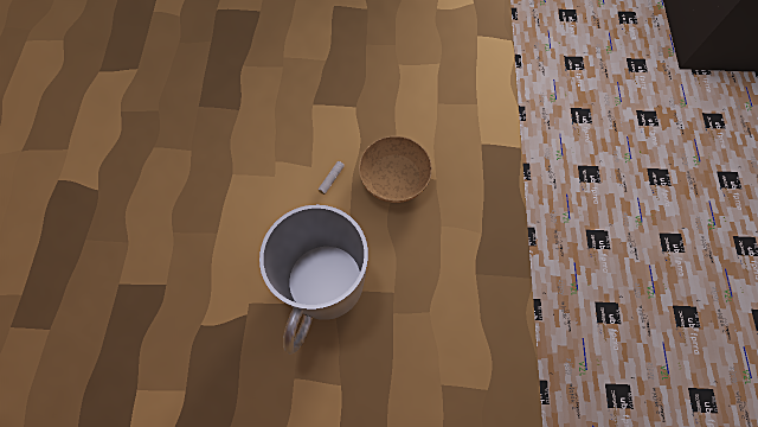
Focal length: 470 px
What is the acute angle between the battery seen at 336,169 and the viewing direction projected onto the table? 31 deg
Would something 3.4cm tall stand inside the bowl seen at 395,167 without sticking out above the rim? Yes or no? No
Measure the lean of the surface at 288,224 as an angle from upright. 4 deg
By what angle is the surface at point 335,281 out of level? 0 deg
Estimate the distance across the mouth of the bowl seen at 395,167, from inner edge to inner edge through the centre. 8.2cm
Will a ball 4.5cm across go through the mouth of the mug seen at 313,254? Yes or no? Yes
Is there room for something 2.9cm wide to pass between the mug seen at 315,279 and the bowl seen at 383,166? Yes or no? Yes
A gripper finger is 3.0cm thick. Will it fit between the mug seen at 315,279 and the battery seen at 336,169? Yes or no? Yes
